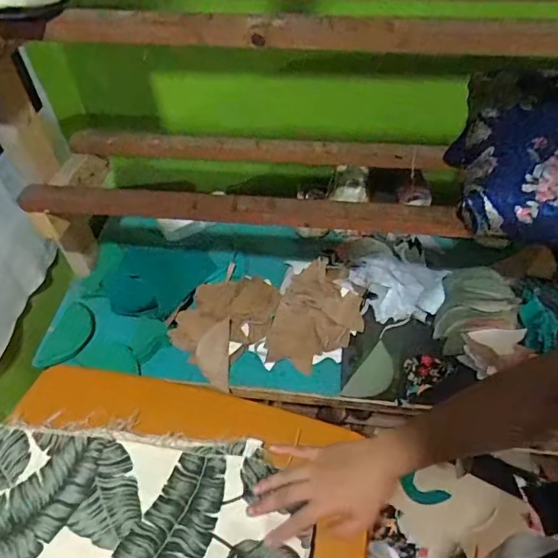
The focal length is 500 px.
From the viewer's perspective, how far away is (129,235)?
100.4 cm

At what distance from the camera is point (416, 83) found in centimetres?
80.3

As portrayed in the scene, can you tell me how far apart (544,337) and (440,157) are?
316 millimetres

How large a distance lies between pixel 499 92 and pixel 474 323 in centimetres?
34.0

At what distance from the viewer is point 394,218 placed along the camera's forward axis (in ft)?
2.12

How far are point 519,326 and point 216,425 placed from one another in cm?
48.7

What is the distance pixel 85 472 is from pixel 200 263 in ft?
1.39

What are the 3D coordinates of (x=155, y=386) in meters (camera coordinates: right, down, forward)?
(-0.165, 0.144, 0.663)

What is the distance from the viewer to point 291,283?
865 mm

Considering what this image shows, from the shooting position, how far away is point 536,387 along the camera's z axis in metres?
0.44

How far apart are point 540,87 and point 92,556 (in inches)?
29.35

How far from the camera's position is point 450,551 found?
1.12 m

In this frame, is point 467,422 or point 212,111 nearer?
point 467,422

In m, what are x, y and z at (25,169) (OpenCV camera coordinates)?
(-0.377, -0.163, 0.737)

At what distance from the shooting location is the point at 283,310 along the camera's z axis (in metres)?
0.84

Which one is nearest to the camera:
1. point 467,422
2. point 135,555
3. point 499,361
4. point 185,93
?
point 467,422

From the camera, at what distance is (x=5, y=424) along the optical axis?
639 mm

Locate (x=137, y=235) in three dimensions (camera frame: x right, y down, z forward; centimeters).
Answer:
(-28.6, -8.8, 100.5)

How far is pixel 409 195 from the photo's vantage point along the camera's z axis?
2.873ft

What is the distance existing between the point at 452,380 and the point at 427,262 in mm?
252

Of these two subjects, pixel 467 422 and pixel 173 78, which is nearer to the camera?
pixel 467 422

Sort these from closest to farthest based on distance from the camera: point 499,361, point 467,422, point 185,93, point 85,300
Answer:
point 467,422, point 499,361, point 85,300, point 185,93

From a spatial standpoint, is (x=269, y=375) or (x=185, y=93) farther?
(x=185, y=93)
